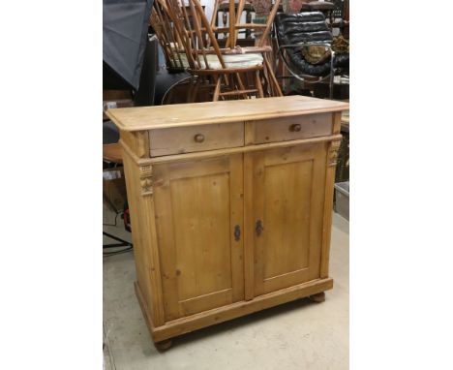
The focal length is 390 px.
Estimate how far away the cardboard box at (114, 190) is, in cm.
283.2
